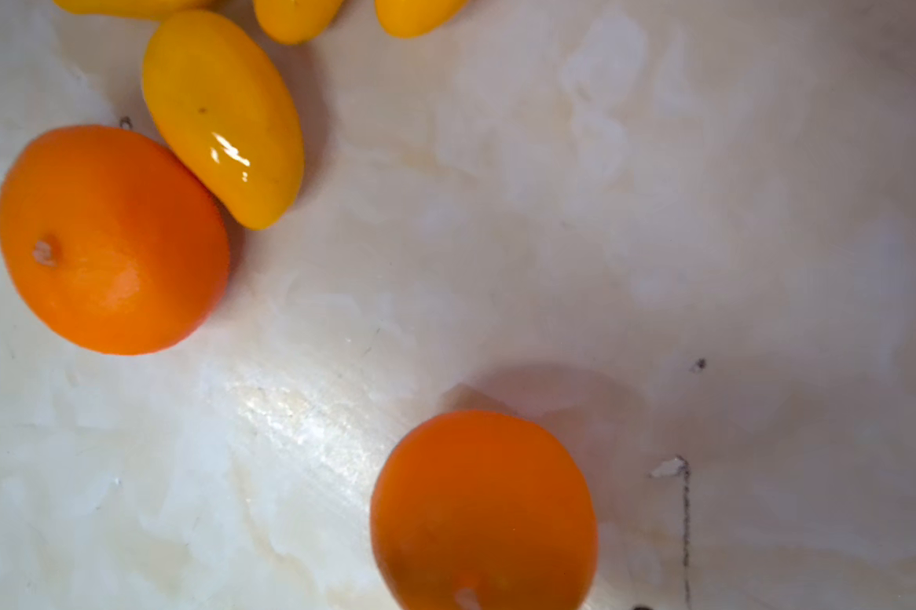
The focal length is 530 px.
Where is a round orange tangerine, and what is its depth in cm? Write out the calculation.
Pixel: (485, 524)
Endpoints: (371, 530), (596, 530)
Span in the image = 596 - 371 = 225 px
True span ≈ 4.2 cm
Distance = focal length * true span / span in the image = 530 * 4.2 / 225 = 9.9 cm
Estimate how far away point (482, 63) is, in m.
0.110
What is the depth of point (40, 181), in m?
0.099
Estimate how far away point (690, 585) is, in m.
0.114
